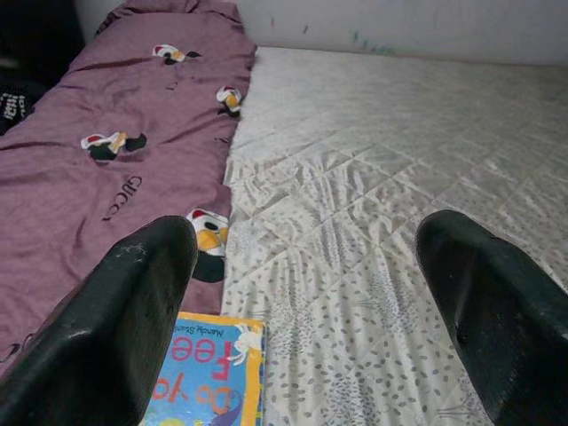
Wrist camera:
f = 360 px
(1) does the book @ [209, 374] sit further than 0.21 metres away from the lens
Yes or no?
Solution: yes
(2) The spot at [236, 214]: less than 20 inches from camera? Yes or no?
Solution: no
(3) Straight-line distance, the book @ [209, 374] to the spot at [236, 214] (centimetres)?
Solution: about 29.0 centimetres
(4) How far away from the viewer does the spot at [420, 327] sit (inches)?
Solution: about 19.0 inches
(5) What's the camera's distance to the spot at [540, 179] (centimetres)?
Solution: about 78.2 centimetres
